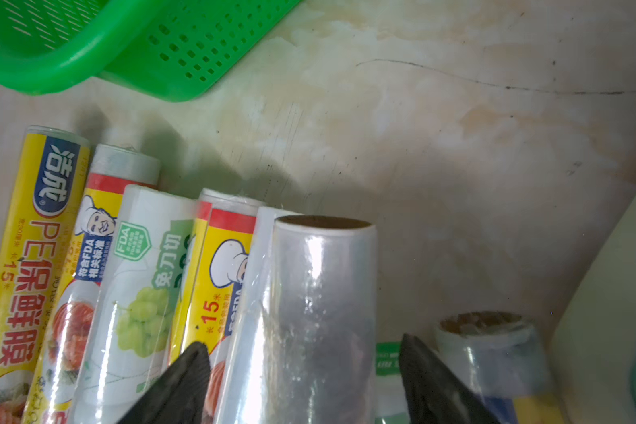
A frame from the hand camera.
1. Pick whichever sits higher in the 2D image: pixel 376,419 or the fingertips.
the fingertips
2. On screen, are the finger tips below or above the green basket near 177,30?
below
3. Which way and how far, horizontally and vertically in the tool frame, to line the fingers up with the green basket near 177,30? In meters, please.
left by 0.067 meters, then up by 0.099 meters
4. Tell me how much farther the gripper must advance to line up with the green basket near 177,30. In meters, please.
0.100 meters
